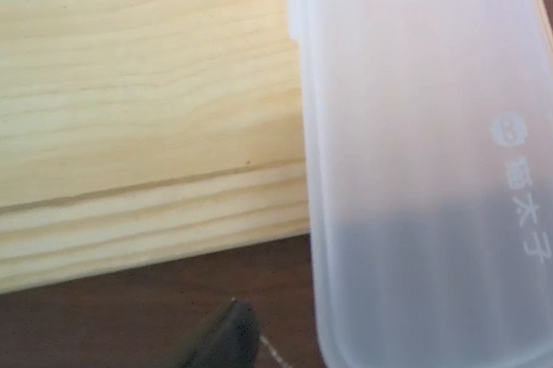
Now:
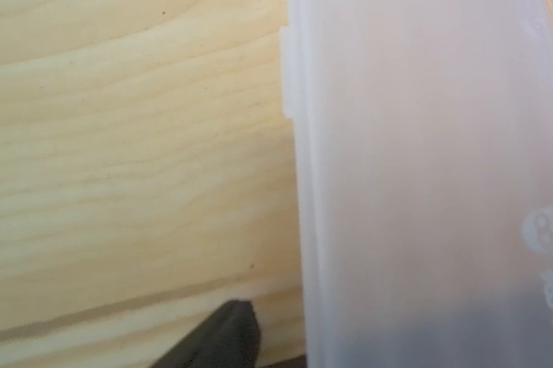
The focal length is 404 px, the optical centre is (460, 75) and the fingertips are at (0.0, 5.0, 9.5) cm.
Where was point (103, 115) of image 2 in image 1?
[120, 32]
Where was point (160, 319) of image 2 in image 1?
[168, 198]
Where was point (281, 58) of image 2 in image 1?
out of view
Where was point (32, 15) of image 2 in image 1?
out of view
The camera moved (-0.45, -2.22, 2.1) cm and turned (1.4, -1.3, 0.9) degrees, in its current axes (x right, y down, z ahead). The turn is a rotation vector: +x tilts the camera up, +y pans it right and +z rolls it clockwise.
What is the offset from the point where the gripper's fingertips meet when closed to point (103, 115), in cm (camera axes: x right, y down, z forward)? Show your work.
In image 1: (120, 32)
Lens distortion: small, but non-square pixels can throw off triangulation
Depth by eye ≈ 12.5 cm
Right of the camera = (x - centre x) × depth / focal length = (103 - 460) × 12.5 / 404 = -11.0 cm
Down from the camera = (y - centre y) × depth / focal length = (115 - 75) × 12.5 / 404 = 1.2 cm
Offset = (right, down, depth) - fingertips = (-11.0, 1.2, 12.5) - (0.0, 5.0, 9.5) = (-11.0, -3.8, 3.0) cm
If I closed now, would that point be between the fingertips? no
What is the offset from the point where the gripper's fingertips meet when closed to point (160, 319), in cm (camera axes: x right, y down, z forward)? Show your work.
In image 1: (168, 198)
Lens distortion: small
Corrected for the turn = (168, 198) rotated by (-1.4, 1.3, -0.9) degrees = (182, 211)
Shift in y = 211 - 319 = -108 px
Pixels from centre = 211 - 75 = 136 px
Depth = (focal length × move down - pixels from centre × move ahead) / shift = (404 × (-2.22) - 136 × 2.1) / (-108) = (-896.88 - 285.6) / (-108) = -1182.48 / (-108) = 10.9 cm
Right of the camera ≈ -8.2 cm
Down from the camera ≈ 6.2 cm
Offset = (right, down, depth) - fingertips = (-8.2, 6.2, 10.9) - (0.0, 5.0, 9.5) = (-8.2, 1.2, 1.4) cm
If I closed now, would that point be between the fingertips? no
